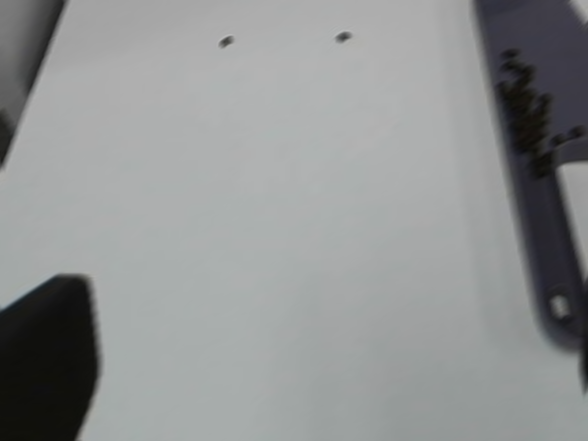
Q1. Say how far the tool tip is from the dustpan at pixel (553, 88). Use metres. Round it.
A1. 0.43 m

